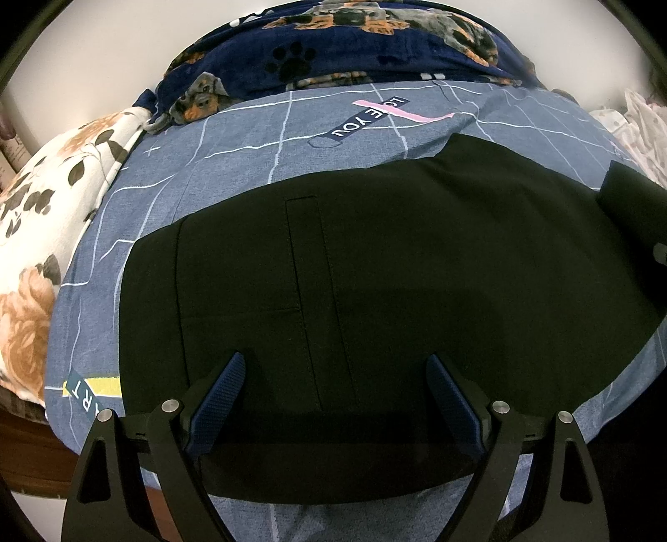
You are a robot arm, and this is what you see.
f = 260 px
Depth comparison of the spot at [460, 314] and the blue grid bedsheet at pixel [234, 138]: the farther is the blue grid bedsheet at pixel [234, 138].
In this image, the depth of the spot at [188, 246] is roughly 4.9 inches.
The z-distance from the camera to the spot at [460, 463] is 3.5 inches.
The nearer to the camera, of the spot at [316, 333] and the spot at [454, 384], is the spot at [454, 384].
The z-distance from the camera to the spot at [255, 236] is 5.0 inches.
